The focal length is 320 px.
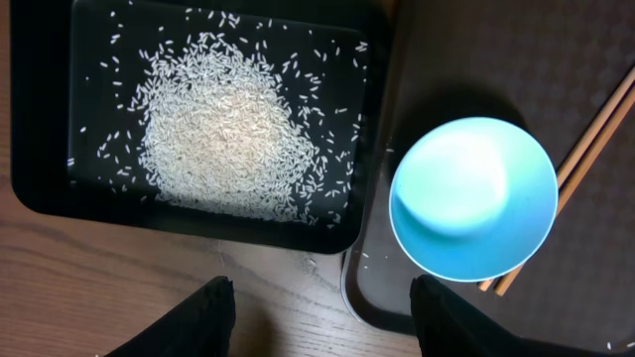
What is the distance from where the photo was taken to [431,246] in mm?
267

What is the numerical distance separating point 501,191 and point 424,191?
6.4cm

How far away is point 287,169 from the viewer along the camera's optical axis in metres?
0.28

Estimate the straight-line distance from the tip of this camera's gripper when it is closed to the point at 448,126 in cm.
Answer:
18.2

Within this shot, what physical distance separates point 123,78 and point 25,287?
0.22m

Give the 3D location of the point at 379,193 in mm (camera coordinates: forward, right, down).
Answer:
(278, 51, 13)

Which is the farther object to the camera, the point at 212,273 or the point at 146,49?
the point at 212,273

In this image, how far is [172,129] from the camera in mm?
272

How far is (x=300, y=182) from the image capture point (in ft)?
0.91

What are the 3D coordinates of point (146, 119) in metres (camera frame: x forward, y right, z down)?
(0.273, -0.148, -0.051)

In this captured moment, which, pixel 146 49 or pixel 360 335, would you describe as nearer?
pixel 146 49

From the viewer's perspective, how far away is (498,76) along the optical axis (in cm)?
26.0

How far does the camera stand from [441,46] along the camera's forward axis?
25.8 centimetres

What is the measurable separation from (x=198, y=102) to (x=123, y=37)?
0.269 ft

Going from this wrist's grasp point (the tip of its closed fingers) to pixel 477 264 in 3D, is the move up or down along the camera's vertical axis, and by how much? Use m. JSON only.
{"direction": "down", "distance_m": 0.033}

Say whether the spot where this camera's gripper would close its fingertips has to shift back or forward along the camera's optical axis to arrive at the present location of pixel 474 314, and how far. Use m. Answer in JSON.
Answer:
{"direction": "back", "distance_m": 0.028}

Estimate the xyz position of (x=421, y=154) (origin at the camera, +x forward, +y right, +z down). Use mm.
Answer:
(269, 84, -21)

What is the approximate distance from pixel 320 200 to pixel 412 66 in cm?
13.4

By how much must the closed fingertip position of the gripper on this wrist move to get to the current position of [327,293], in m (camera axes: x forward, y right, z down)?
(0.201, 0.008, 0.071)

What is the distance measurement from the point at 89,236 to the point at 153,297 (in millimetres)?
81

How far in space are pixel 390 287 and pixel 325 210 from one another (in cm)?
9.2

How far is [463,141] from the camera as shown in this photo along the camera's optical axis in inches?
10.36

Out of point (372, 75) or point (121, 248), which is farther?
point (121, 248)

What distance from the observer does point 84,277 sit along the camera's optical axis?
0.987 ft

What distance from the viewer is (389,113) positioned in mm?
267
